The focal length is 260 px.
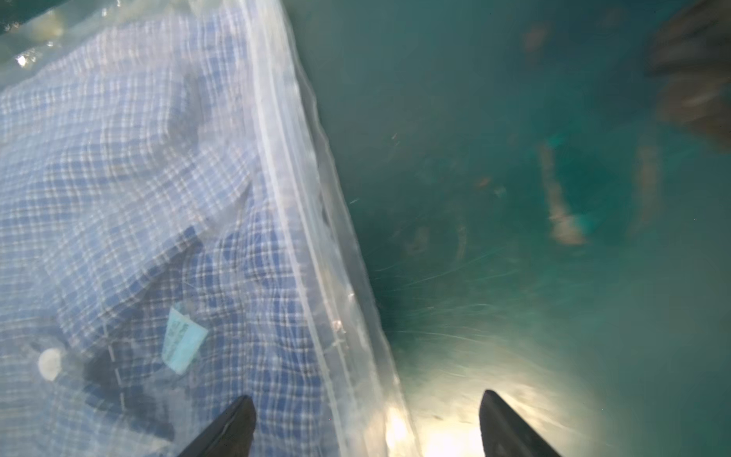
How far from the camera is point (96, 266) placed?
15.1 centimetres

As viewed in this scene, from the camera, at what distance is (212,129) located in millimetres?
155

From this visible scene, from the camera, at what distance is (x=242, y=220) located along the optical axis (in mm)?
151

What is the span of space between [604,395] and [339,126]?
192mm

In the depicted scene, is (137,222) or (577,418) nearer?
(577,418)

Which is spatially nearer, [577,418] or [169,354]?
[577,418]

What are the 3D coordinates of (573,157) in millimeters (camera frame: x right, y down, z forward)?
(111, -36, 141)

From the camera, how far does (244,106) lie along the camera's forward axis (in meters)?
0.156

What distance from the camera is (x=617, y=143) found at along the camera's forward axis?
0.457 ft

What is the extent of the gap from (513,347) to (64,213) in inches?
10.42

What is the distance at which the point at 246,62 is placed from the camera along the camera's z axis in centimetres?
15.9

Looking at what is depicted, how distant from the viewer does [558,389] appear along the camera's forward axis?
0.432 ft

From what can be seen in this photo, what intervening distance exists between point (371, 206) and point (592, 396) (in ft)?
0.475

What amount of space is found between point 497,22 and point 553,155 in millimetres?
79

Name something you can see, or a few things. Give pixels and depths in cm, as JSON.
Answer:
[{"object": "blue-and-white checked shirt", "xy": [135, 178], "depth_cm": 15.3}]

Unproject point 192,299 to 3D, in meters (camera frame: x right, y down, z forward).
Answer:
(-0.101, 0.039, 0.152)

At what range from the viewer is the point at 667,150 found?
13.6 cm
